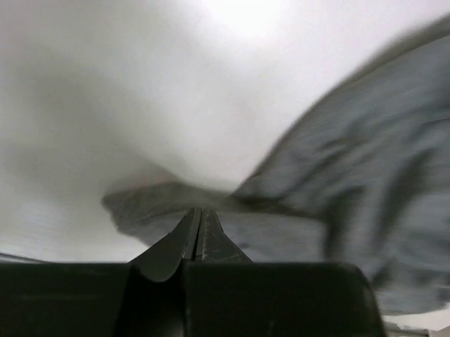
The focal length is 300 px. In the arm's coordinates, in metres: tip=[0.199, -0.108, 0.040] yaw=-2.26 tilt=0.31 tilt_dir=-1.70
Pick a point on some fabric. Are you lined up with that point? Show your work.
Fabric: pixel (357, 187)
Where the gripper would land: (189, 177)
Error right in the picture ≈ 0.096 m
Error up in the picture ≈ -0.008 m
Picture right, in the arm's axes = (cos(yaw), sin(yaw)) = (cos(-2.26), sin(-2.26)) = (-0.636, -0.772)
Picture up, in the arm's axes = (-sin(yaw), cos(yaw)) = (0.772, -0.636)
Move = error right * picture right + error up * picture up = 0.096 * (-0.636, -0.772) + (-0.008) * (0.772, -0.636) = (-0.067, -0.069) m
Goal = tip + move = (0.199, -0.108) + (-0.067, -0.069) = (0.132, -0.177) m
Length of the move = sqrt((-0.067)^2 + (-0.069)^2) = 0.096 m
Lined up (within 0.02 m)? 0.096 >= 0.02, so no
